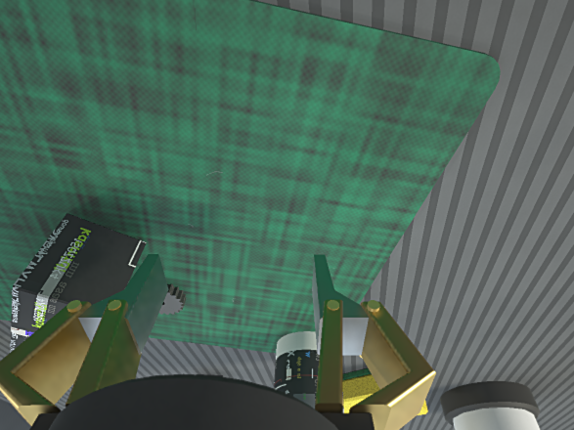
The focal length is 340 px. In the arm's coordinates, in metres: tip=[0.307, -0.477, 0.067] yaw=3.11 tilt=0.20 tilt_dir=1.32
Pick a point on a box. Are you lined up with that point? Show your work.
Box: pixel (71, 273)
Where the gripper would land: (248, 219)
Error right in the image ~ -0.085 m
Error up in the image ~ -0.009 m
Image right, in the arm's axes = (cos(yaw), sin(yaw)) = (cos(3.11), sin(3.11)) = (-1.000, 0.032)
Image up, in the arm's axes = (-sin(yaw), cos(yaw)) = (-0.032, -1.000)
Move = error right * image right + error up * image up = -0.085 * (-1.000, 0.032) + (-0.009) * (-0.032, -1.000) = (0.085, 0.006) m
Target = tip + move = (0.307, -0.477) + (0.085, 0.006) = (0.392, -0.471) m
Distance to move = sqrt(0.085**2 + 0.006**2) = 0.085 m
Lined up (within 0.02 m)? 0.085 >= 0.02, so no
